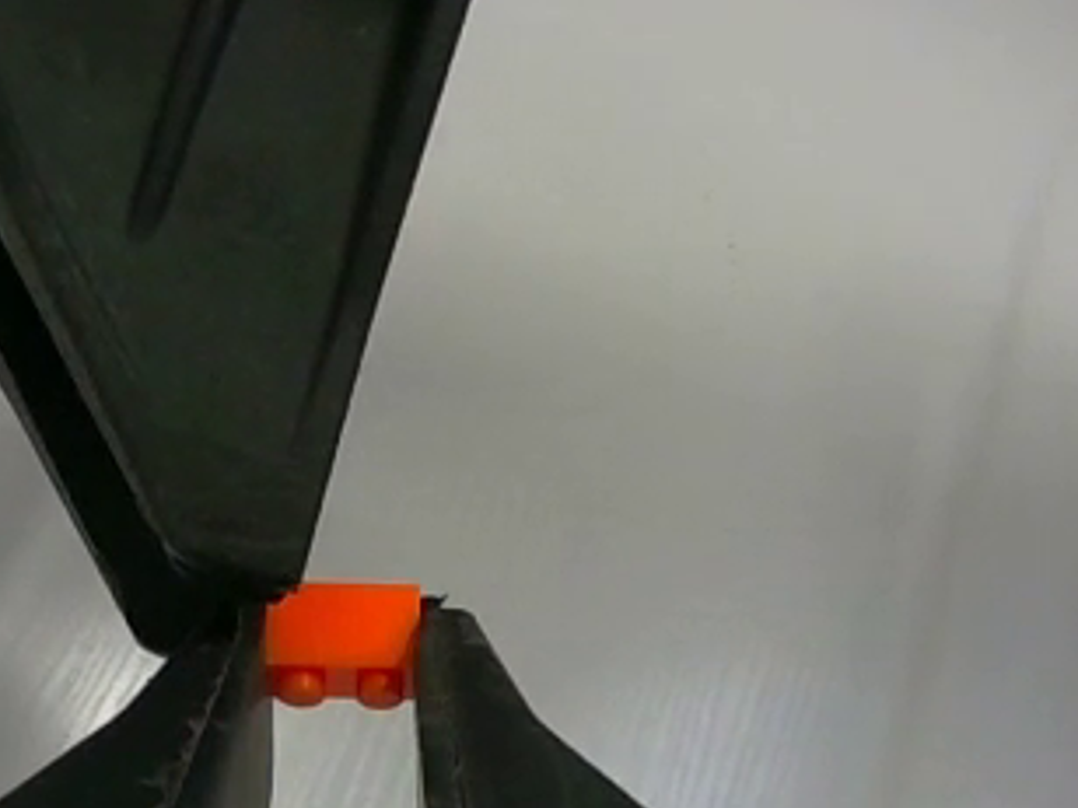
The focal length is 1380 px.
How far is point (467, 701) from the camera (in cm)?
11.4
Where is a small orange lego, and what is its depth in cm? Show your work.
Pixel: (341, 638)
Opposite edges: (344, 585), (344, 697)
Apparent size = 697 - 585 = 112 px
Real size ≈ 1.1 cm
Depth = focal length · real size / apparent size = 1380 · 1.1 / 112 = 13.6 cm
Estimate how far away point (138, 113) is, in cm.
13.8
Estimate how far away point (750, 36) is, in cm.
52.7
